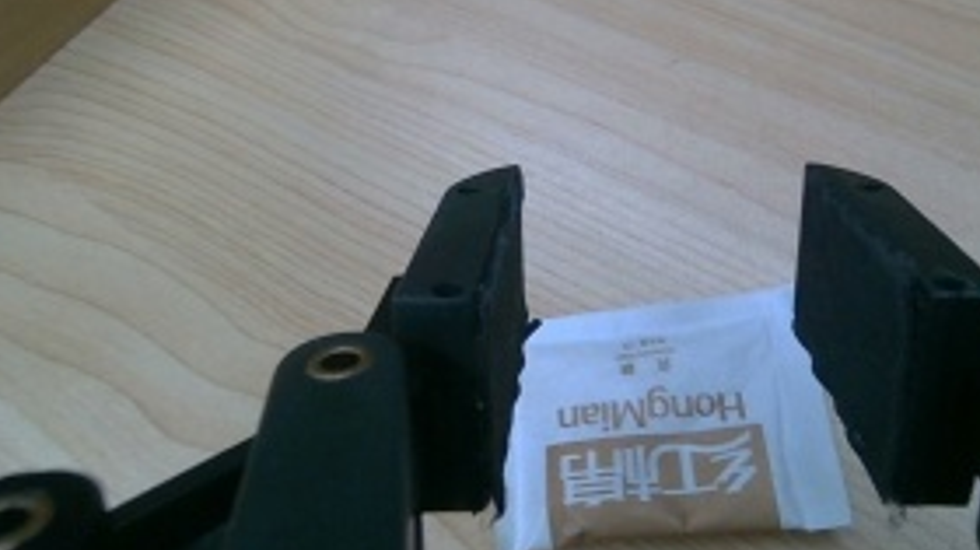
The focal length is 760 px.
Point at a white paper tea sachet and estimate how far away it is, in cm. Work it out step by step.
Pixel: (673, 443)
Edge pixels: (652, 308), (674, 531)
Apparent size = √((674 - 652)² + (531 - 308)²) = 224 px
Physical size ≈ 4.5 cm
Distance = focal length × physical size / apparent size = 760 × 4.5 / 224 = 15.3 cm
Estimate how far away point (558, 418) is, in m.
0.16
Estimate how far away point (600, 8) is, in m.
0.23
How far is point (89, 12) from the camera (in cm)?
26.0
